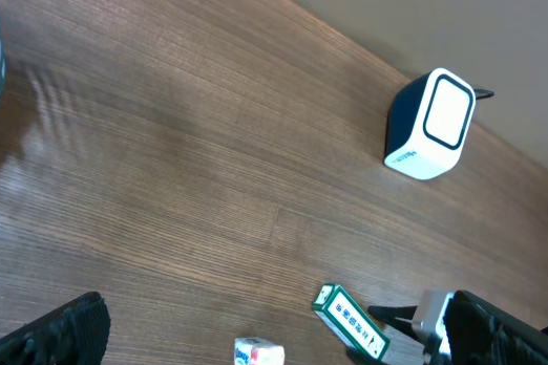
The green box is roughly 0.04m across.
Relative to the camera, the green box sits at a depth of 0.36m.
